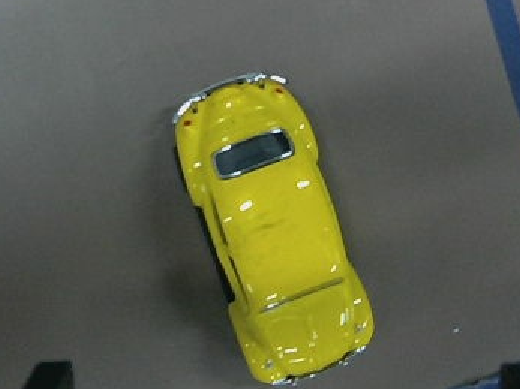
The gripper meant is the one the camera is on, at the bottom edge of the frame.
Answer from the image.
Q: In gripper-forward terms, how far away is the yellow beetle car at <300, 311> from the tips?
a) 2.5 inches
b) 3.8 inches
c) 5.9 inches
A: a)
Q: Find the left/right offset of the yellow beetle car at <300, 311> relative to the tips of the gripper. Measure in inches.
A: 0.5 inches to the right
